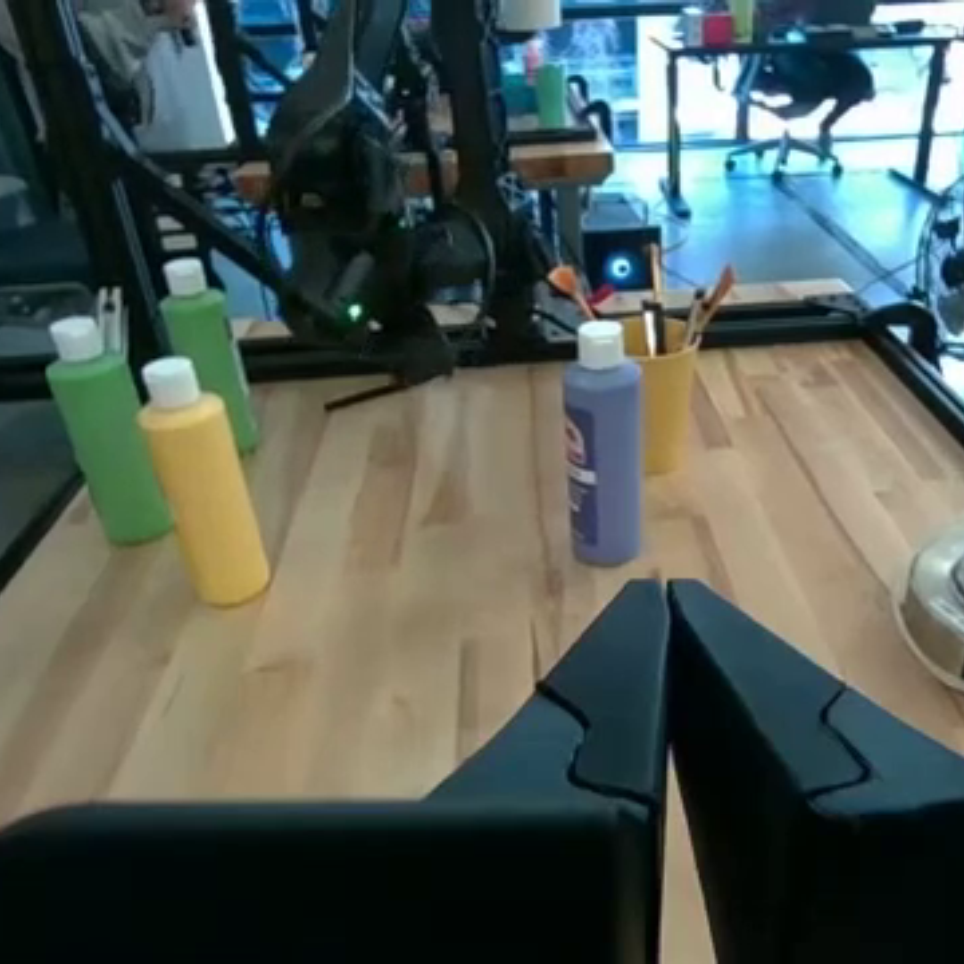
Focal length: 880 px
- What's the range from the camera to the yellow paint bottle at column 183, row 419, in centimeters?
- 50.2 centimeters
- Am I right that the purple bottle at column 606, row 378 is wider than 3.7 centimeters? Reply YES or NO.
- YES
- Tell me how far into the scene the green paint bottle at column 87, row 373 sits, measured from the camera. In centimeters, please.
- 56.4 centimeters
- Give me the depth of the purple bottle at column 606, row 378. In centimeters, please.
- 52.7 centimeters
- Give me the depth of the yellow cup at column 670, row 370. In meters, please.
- 0.641 meters
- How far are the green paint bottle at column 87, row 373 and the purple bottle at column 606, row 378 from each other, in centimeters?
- 34.0 centimeters
